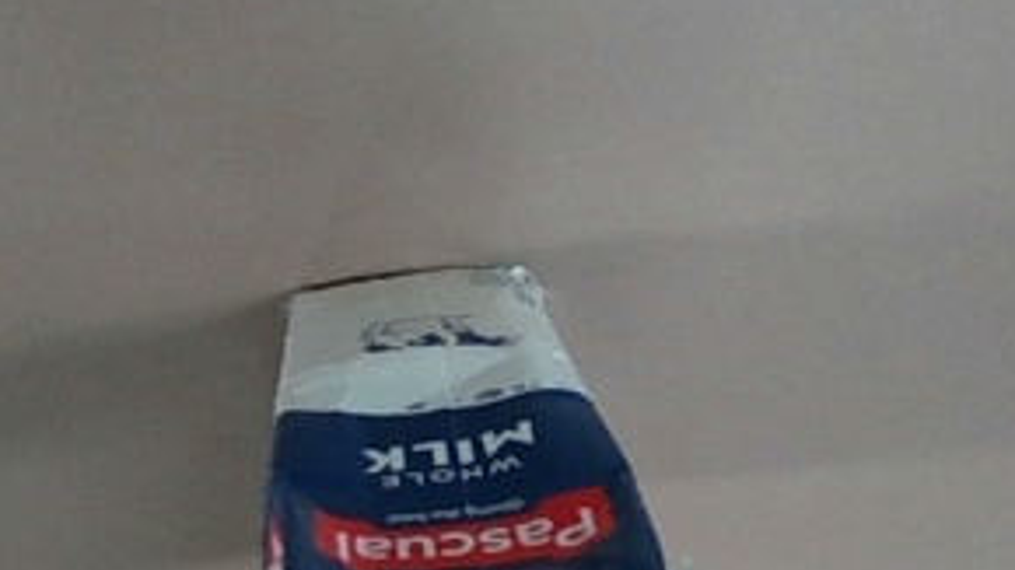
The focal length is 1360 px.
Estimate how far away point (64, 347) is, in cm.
40.9
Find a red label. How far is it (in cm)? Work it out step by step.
Pixel: (565, 522)
Edges: (320, 547), (613, 520)
Span in pixels = √((613 − 320)² + (547 − 520)²) = 294 px
Actual span ≈ 5.3 cm
Distance = focal length × actual span / span in pixels = 1360 × 5.3 / 294 = 24.5 cm
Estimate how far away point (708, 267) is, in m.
0.407
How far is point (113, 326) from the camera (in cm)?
40.7
